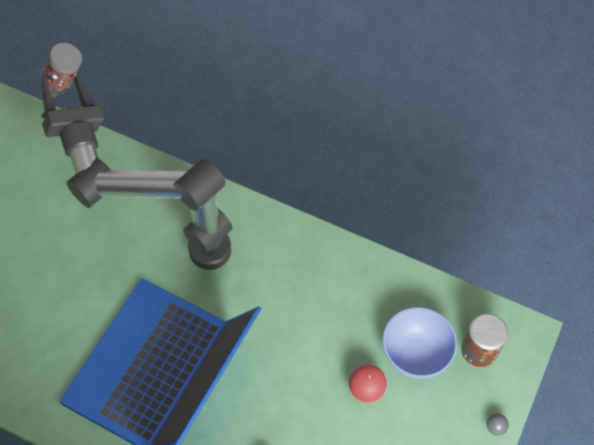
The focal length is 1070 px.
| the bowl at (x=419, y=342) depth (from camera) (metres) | 2.15 |
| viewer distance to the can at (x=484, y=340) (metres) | 2.04 |
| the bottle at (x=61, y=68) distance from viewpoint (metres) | 2.07 |
